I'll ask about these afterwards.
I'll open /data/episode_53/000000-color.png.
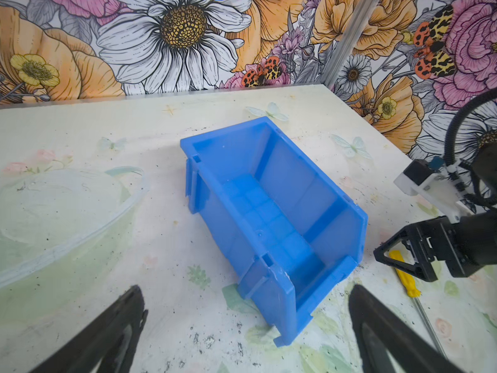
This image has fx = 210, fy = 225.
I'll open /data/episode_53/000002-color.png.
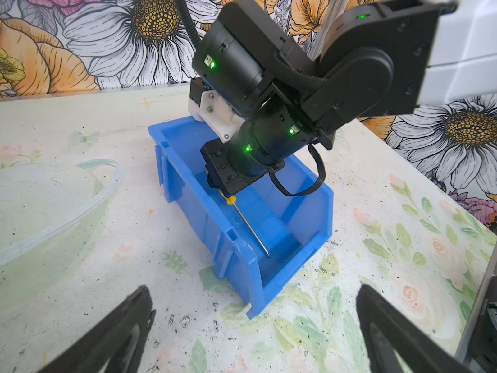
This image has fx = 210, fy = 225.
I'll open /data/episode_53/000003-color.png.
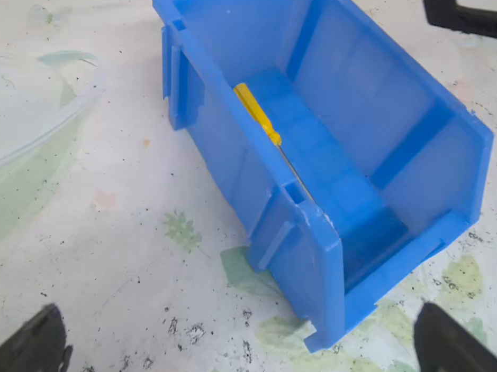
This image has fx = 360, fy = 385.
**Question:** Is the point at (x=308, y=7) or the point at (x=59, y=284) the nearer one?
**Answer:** point at (x=59, y=284)

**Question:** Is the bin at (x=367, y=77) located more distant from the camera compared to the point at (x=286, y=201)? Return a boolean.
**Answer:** True

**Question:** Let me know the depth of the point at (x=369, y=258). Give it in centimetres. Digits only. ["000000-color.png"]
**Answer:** 36.5

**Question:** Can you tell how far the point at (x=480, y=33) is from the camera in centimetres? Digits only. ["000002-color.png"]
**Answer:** 11.2

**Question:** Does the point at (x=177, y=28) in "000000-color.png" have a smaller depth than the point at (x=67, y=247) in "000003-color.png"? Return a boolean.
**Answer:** False

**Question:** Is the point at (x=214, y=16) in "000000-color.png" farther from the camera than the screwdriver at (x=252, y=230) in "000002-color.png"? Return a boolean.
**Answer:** True

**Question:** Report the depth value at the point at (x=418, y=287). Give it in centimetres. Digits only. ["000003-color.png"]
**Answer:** 30.4

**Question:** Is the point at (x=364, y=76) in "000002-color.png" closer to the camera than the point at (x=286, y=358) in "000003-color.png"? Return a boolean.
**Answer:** True

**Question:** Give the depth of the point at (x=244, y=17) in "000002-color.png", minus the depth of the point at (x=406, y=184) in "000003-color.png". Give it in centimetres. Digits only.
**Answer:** -15.8

